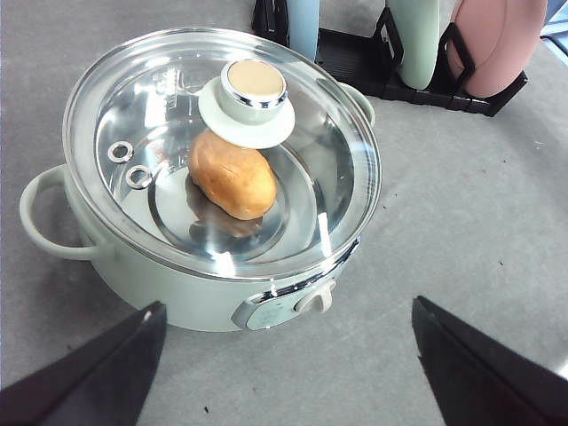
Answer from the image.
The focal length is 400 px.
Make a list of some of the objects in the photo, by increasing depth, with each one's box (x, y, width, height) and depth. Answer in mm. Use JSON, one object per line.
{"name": "brown bread roll", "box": [188, 130, 89, 90], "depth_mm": 347}
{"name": "glass pot lid", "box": [63, 28, 318, 252], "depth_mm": 347}
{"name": "green plate", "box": [386, 0, 53, 90], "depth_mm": 518}
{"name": "black dish rack", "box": [252, 0, 276, 117], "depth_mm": 634}

